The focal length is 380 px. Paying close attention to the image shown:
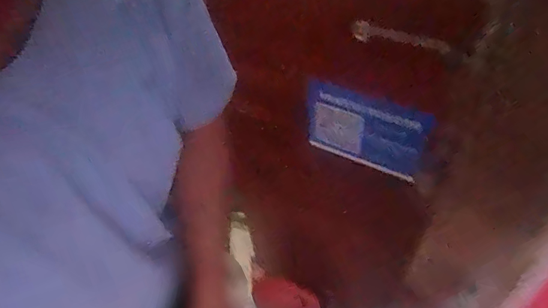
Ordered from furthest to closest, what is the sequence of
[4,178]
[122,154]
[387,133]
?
[387,133] → [122,154] → [4,178]

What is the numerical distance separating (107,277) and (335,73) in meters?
0.412

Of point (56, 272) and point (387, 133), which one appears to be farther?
point (387, 133)

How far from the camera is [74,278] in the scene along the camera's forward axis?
30.0cm

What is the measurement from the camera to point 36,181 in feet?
0.811

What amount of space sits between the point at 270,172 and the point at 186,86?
40.3 cm

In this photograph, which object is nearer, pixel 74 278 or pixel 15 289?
pixel 15 289

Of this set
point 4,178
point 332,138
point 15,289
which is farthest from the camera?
point 332,138

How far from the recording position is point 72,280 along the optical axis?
30.0cm

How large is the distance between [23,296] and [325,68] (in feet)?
1.521

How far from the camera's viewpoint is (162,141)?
38.0cm

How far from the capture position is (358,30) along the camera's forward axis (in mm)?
502

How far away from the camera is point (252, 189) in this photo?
77.2 centimetres

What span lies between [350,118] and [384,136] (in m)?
0.061

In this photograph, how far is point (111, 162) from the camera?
309 millimetres

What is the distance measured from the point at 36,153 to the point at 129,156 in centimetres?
9.3

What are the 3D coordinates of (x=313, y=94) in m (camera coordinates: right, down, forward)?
(0.065, -0.097, 0.624)

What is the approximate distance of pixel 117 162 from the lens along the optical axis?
316 millimetres

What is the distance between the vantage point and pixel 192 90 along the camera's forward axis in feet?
1.319

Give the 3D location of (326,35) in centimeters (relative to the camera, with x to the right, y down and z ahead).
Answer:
(7.5, -16.9, 54.1)

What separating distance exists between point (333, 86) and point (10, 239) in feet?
1.538

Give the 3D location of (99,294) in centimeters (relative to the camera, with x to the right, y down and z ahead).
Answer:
(-15.6, 12.6, 33.9)

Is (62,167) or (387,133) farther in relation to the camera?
(387,133)
